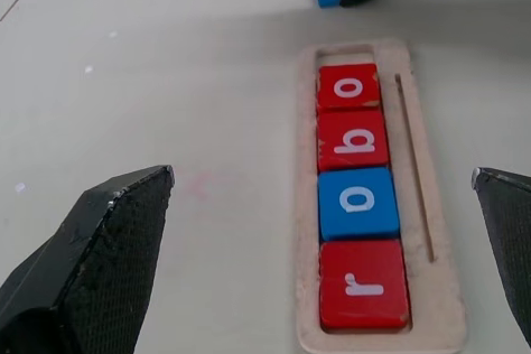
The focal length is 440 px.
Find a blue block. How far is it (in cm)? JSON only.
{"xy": [356, 197], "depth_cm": 18.0}
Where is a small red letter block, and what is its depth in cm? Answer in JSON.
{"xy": [346, 85], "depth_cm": 21.8}
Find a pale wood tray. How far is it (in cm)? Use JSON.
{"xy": [436, 332], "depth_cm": 14.8}
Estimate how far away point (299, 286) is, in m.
0.165
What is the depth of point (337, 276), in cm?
16.1
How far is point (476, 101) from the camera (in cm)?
21.5
